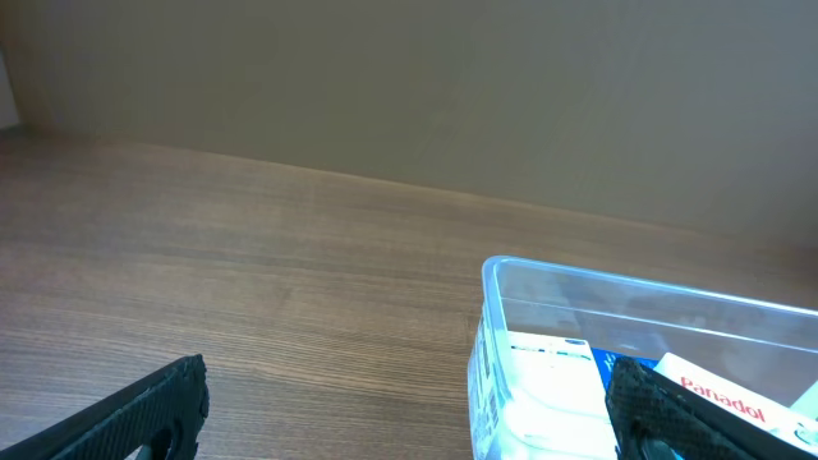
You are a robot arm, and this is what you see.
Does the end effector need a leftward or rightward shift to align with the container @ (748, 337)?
Right
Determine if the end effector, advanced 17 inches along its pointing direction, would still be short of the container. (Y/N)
N
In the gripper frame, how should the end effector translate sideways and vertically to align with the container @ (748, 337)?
Right 10.6 inches and down 5.8 inches
